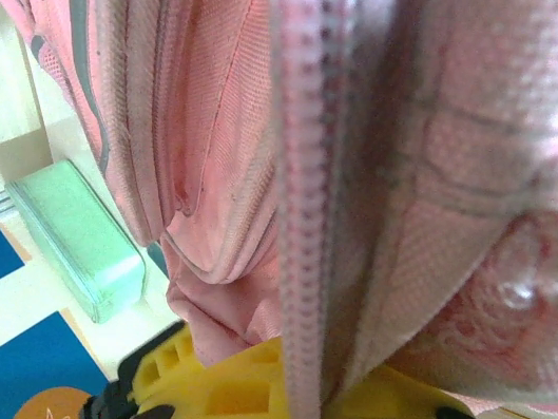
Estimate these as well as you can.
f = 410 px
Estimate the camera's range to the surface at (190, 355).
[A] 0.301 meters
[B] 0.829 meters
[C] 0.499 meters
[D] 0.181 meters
D

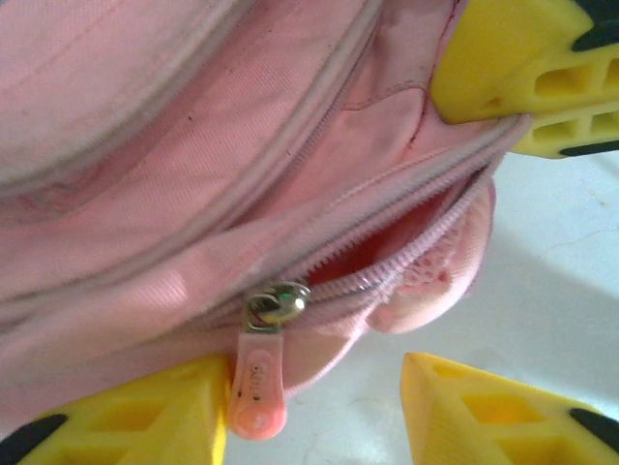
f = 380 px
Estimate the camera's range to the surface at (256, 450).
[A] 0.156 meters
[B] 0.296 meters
A

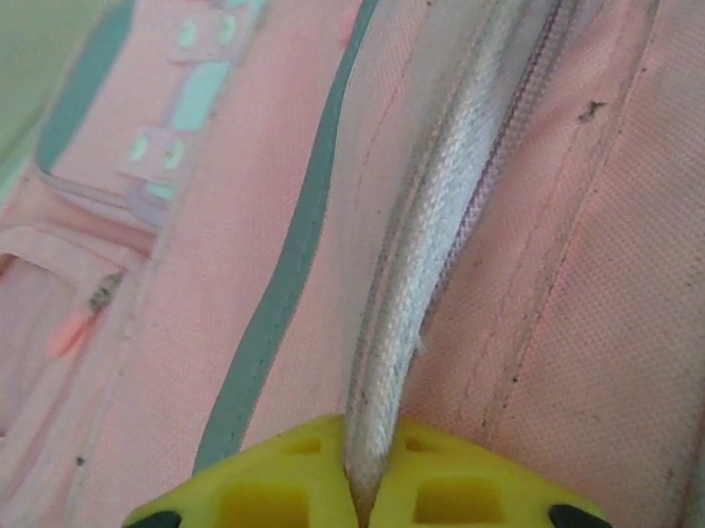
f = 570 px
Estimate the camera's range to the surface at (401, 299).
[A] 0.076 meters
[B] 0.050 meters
A

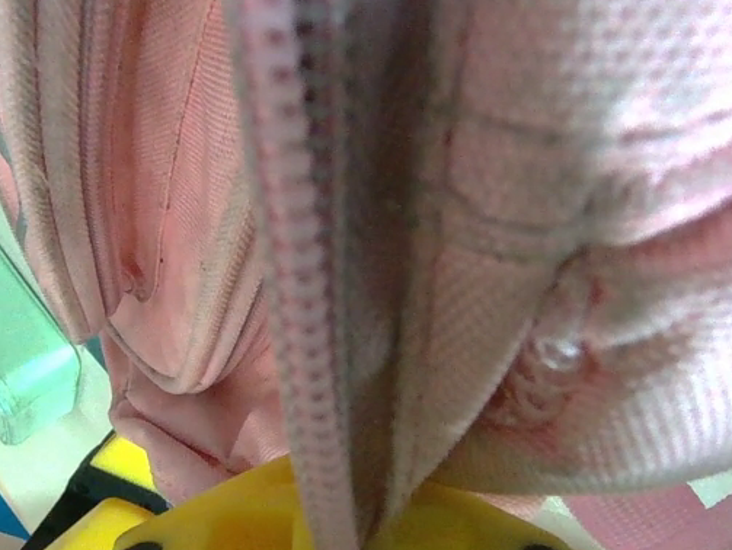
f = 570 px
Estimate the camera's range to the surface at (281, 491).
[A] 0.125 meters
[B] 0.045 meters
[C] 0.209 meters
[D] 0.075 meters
D

